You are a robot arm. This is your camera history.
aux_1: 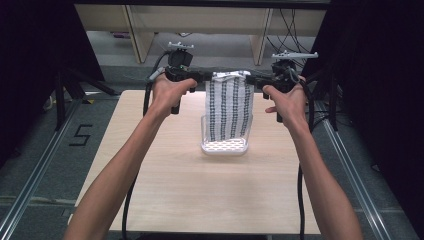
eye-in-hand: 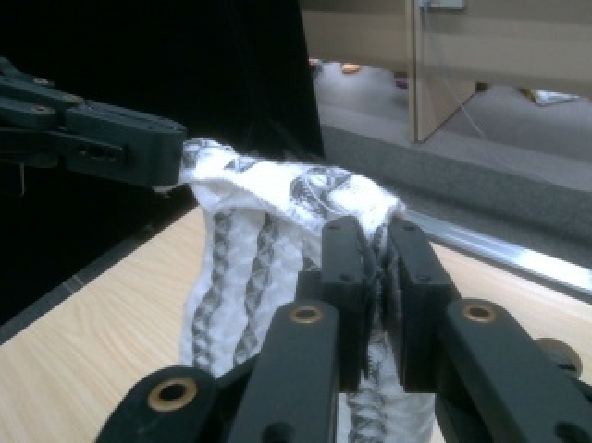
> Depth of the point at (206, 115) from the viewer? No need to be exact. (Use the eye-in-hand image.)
1463 millimetres
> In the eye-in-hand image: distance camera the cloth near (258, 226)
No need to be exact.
147 millimetres
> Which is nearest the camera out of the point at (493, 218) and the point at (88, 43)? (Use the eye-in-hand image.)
the point at (88, 43)
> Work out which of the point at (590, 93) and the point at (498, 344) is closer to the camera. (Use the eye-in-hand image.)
the point at (498, 344)
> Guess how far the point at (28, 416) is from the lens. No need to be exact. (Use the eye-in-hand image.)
455 millimetres
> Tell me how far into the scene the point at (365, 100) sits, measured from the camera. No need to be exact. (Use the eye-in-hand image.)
2175 millimetres
